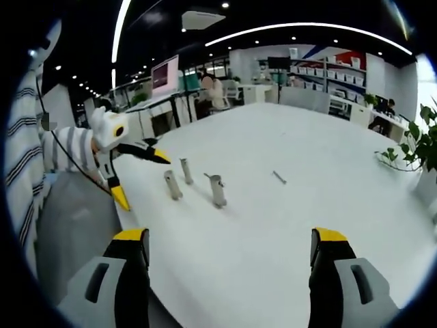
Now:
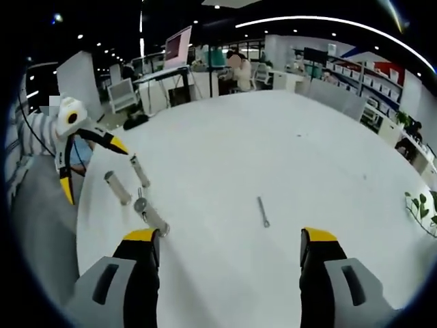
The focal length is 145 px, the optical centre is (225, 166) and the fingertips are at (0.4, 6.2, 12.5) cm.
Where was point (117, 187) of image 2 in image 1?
[173, 184]
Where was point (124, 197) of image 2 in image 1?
[177, 193]
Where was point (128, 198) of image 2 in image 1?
[179, 194]
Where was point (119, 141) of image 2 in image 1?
[161, 153]
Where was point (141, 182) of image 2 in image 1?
[186, 180]
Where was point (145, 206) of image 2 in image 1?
[219, 179]
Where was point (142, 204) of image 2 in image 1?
[215, 178]
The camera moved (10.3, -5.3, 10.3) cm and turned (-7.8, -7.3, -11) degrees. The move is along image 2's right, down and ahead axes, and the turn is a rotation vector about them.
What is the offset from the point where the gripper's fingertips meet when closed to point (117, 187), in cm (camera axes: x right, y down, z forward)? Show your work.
Match in image 1: (173, 184)
Lens distortion: too large to triangulate
Depth by eye ≈ 17.9 cm
Right of the camera ≈ -17.0 cm
Down from the camera ≈ 3.3 cm
From the fingertips = (right, down, depth) - fingertips = (-17.0, 3.3, 17.9) - (0.4, 6.2, 12.5) = (-17.4, -2.9, 5.4) cm
Would the fingertips close on that exact spot? no
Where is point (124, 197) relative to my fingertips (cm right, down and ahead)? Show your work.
Match in image 1: (177, 193)
Lens distortion: too large to triangulate
Depth by eye ≈ 19.6 cm
Right of the camera ≈ -16.9 cm
Down from the camera ≈ 5.2 cm
From the fingertips = (right, down, depth) - fingertips = (-16.9, 5.2, 19.6) - (0.4, 6.2, 12.5) = (-17.3, -1.0, 7.1) cm
Would the fingertips close on that exact spot? no
